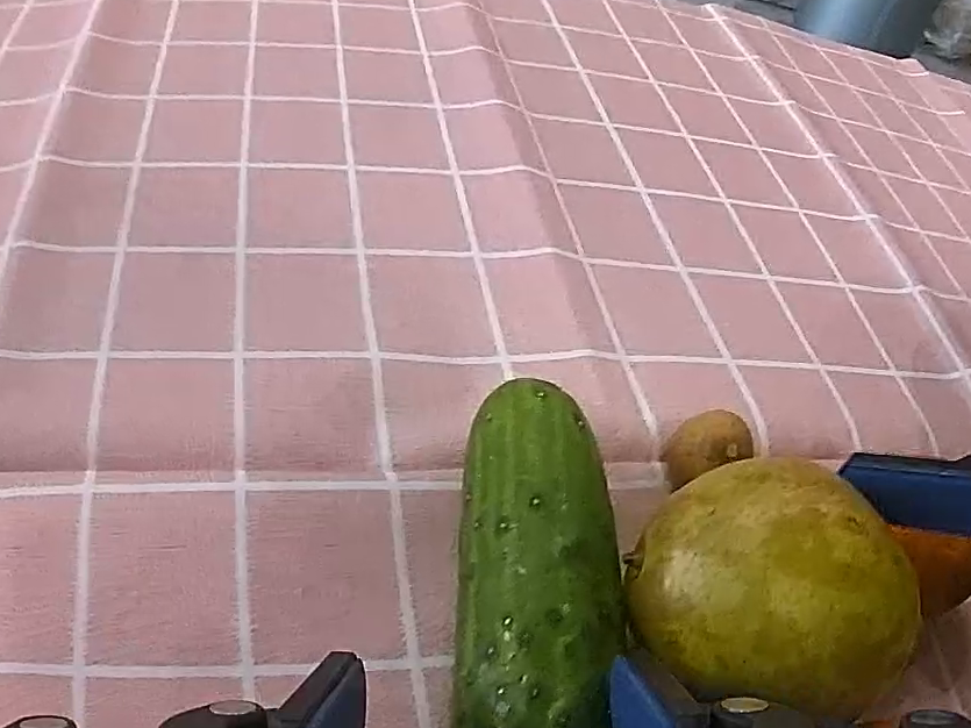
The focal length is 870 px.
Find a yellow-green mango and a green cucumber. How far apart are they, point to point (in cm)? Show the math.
Yellow-green mango: pixel (775, 590), depth ≈ 16.1 cm
Green cucumber: pixel (542, 642), depth ≈ 16.6 cm
Gap in the image plane ≈ 4.6 cm
Depth gap = 16.6 − 16.1 = 0.5 cm
Straight-line distance = √(gap in the image plane² + depth gap²) = √(4.6² + 0.5²) = 4.6 cm
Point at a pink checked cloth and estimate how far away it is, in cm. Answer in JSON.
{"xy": [135, 212], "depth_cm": 26.0}
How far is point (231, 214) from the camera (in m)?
0.268
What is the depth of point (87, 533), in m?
0.192
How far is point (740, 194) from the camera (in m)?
0.344
